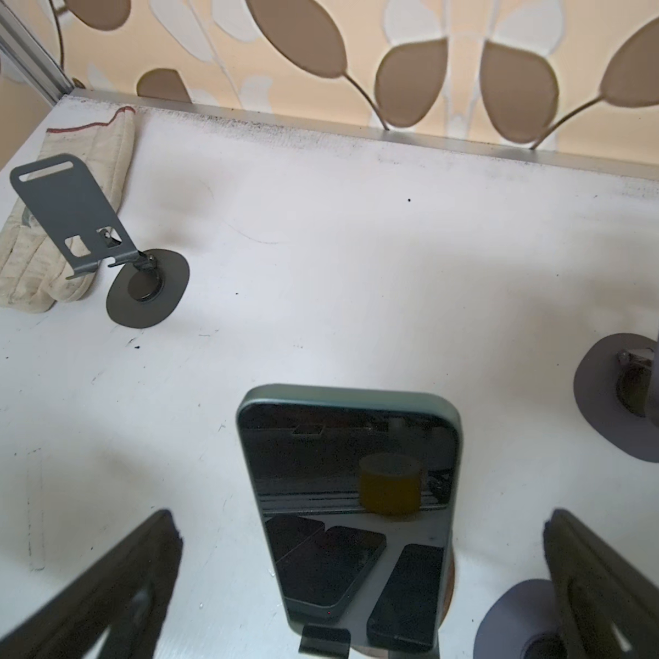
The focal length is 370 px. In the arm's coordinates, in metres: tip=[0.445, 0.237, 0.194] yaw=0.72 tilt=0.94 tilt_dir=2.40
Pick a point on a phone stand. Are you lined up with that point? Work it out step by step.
Phone stand: at (65, 200)
Spot straight below the gripper: (374, 532)
Error right in the picture ≈ -0.243 m
Error up in the picture ≈ 0.209 m
Picture right, in the arm's axes = (cos(yaw), sin(yaw)) = (cos(0.72), sin(0.72)) = (0.752, 0.659)
Picture up, in the arm's axes = (-sin(yaw), cos(yaw)) = (-0.659, 0.752)
Move = error right · picture right + error up · picture up = -0.243 · (0.752, 0.659) + 0.209 · (-0.659, 0.752) = (-0.320, -0.003) m
New position = tip + move = (0.445, 0.237) + (-0.320, -0.003) = (0.125, 0.234) m
Distance to move = √((-0.320)² + (-0.003)²) = 0.320 m
Lined up (within 0.02 m)? 0.320 ≥ 0.02, so no
